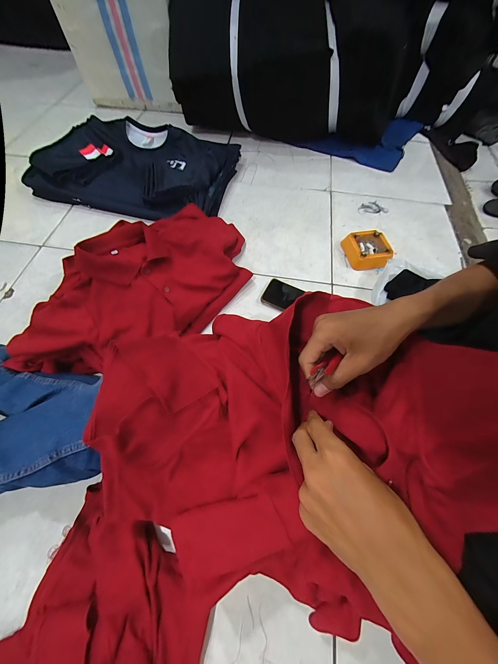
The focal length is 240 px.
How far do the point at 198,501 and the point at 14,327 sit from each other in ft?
1.826

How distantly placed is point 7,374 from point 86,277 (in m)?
0.213

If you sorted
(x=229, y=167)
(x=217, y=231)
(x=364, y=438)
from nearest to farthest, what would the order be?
(x=364, y=438) → (x=217, y=231) → (x=229, y=167)

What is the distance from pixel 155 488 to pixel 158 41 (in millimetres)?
1205

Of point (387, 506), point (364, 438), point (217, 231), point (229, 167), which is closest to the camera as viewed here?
point (387, 506)

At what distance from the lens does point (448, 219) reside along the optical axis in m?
0.750

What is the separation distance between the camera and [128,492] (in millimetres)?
292

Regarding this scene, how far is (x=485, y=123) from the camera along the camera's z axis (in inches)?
35.28

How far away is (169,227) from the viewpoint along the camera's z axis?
1.882 ft

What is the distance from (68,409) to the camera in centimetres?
32.3

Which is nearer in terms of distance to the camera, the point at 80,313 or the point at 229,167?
the point at 80,313

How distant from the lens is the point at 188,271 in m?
0.534

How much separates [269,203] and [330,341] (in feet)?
2.096

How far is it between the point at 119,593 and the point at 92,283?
1.609 feet

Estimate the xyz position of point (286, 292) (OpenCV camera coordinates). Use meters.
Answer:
(0.096, -0.101, 0.606)

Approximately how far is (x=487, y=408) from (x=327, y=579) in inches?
8.60

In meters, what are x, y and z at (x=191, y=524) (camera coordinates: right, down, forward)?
(-0.065, 0.217, 0.268)

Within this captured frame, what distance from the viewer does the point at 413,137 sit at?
0.859 meters

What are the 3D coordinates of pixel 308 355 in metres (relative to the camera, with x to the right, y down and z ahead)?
(0.067, 0.027, 0.268)

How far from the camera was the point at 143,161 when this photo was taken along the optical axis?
73.2 cm

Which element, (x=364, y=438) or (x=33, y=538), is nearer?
(x=364, y=438)

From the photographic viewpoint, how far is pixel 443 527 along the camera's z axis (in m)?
0.218
